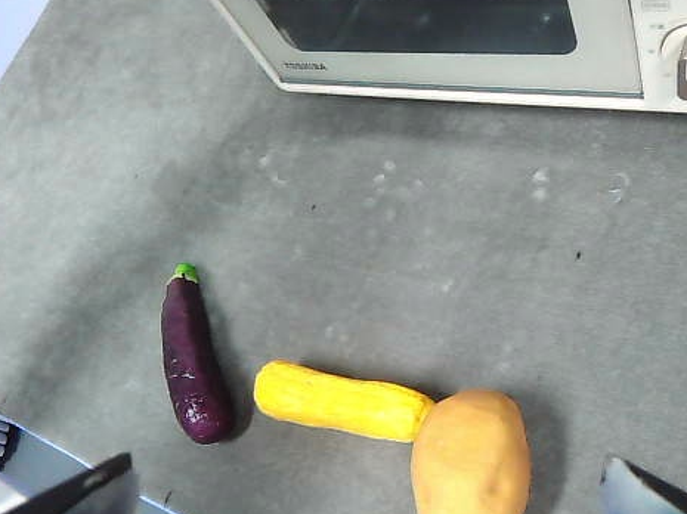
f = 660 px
the potato at (x=470, y=465) L-R distance from jaws: Right by 5 cm.
